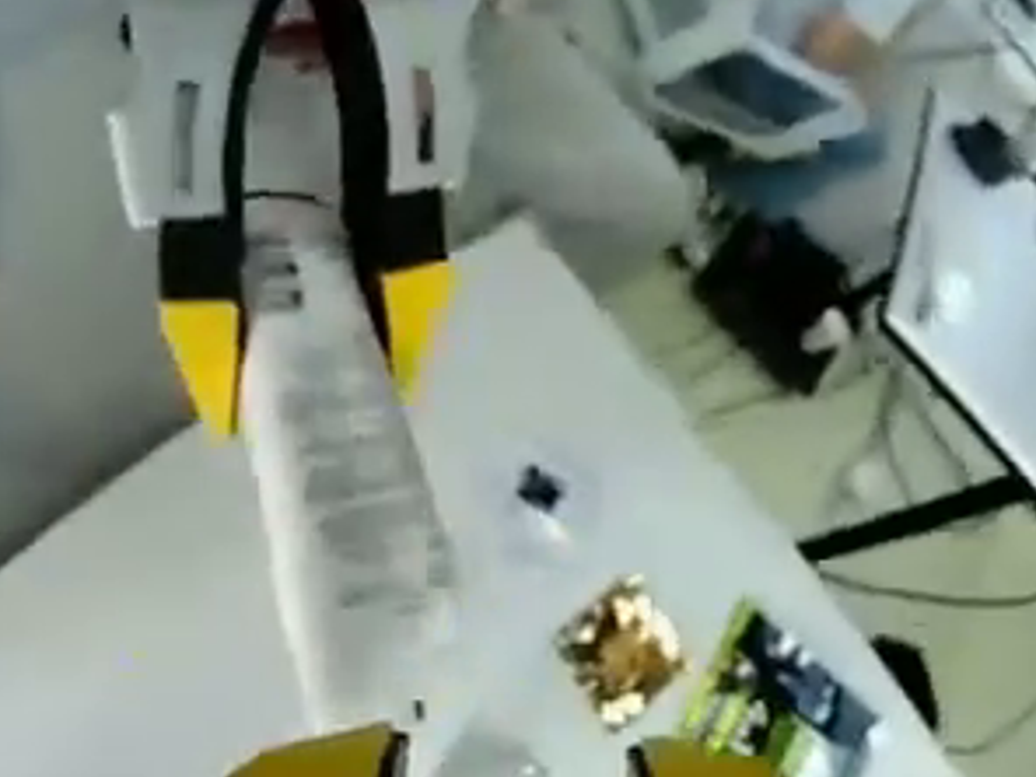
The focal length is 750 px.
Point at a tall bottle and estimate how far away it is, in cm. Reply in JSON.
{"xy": [355, 537], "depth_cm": 17.7}
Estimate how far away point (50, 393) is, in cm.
28.1
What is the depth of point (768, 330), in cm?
156.4
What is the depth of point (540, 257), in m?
0.44
